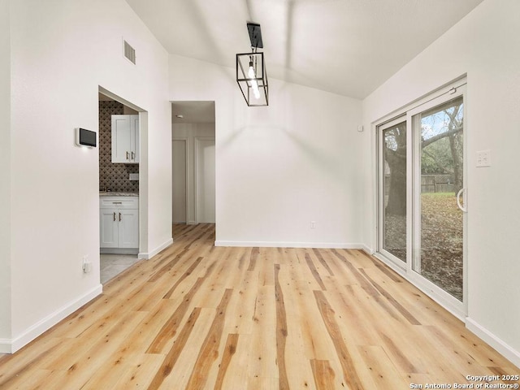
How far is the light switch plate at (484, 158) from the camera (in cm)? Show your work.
Edge pixels: (483, 150), (483, 167)
Physical size ~ 12.3 cm
Size in the image = 167 - 150 = 17 px
Focal length ~ 240 px
Depth = focal length * physical size / size in the image = 240 * 12.3 / 17 = 173.6 cm
